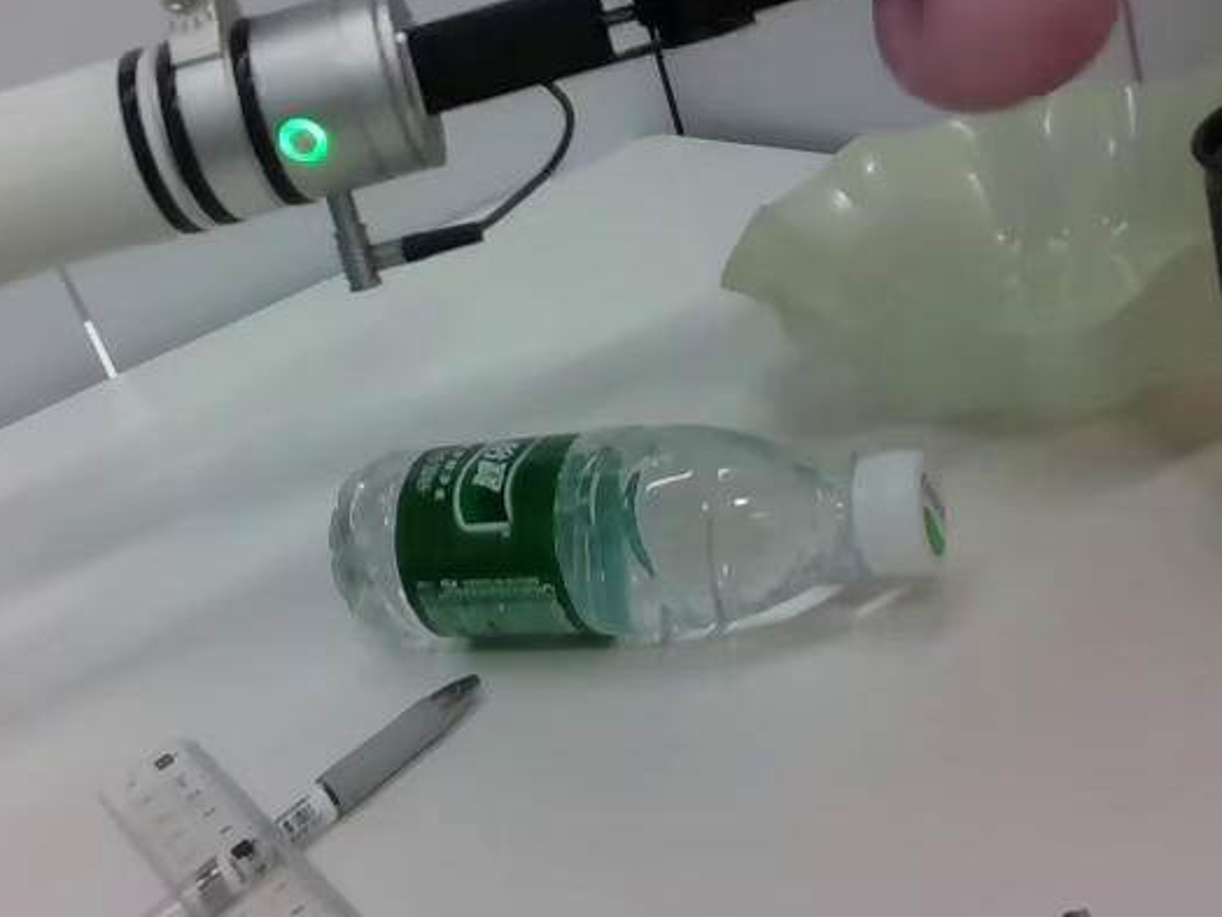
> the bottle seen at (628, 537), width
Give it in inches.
2.4
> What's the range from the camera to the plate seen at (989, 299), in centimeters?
53.1
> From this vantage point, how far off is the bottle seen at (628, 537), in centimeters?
38.4
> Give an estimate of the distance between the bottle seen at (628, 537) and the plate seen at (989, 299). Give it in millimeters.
222
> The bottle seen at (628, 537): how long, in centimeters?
18.1
